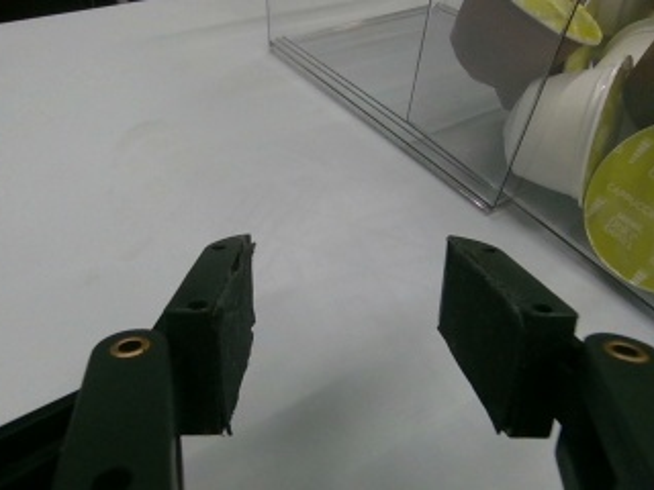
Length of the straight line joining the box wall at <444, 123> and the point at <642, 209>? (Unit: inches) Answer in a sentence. The real-world distance between the box wall at <444, 123> and the point at <642, 209> is approximately 3.0 in.
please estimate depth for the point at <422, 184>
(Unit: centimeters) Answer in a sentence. The distance between the lens and the point at <422, 184> is 19.8 cm.
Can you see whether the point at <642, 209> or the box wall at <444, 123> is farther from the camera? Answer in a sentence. Of the point at <642, 209> and the box wall at <444, 123>, the one farther from the camera is the box wall at <444, 123>.
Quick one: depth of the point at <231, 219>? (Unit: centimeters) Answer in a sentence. From where the picture was taken, the point at <231, 219> is about 17.7 cm away.
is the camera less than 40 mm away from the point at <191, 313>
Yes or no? no
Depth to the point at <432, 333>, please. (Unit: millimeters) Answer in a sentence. From the viewpoint of this photo, the point at <432, 333> is 145 mm away.
